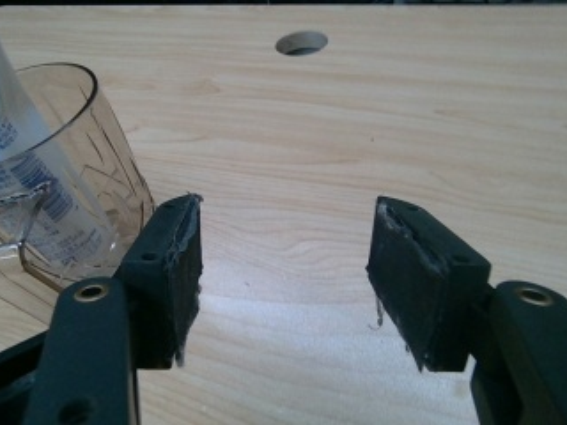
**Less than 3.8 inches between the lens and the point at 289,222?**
no

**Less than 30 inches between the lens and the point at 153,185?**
yes

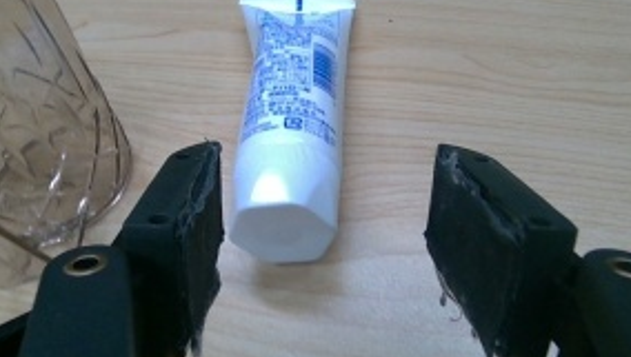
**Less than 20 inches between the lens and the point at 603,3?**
yes

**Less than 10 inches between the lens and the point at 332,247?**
yes

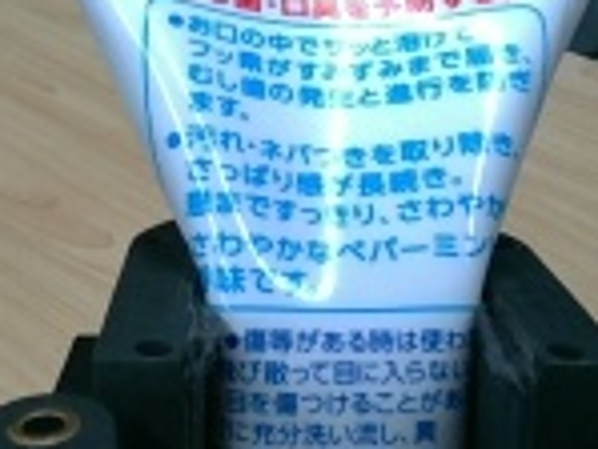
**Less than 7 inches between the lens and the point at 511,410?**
yes

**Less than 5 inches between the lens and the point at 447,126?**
yes

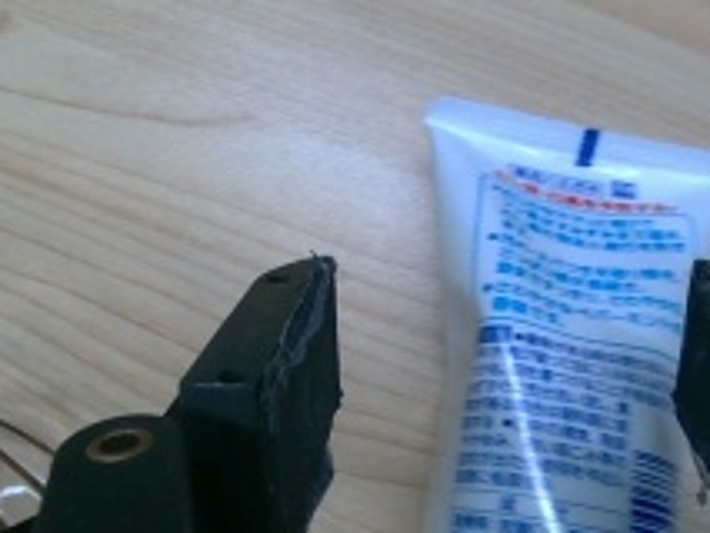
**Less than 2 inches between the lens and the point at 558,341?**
no

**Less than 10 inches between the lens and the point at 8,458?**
yes

